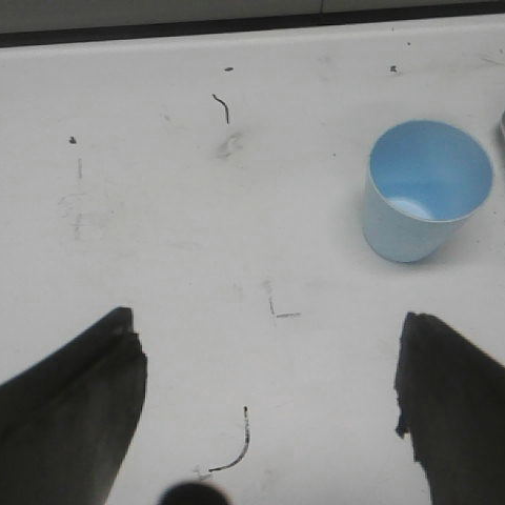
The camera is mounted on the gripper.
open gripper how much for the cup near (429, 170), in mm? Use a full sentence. The real-world width of the cup near (429, 170) is close to 96 millimeters.
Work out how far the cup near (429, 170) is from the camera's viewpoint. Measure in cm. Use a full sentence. The camera sees the cup near (429, 170) at a depth of 36.8 centimeters.
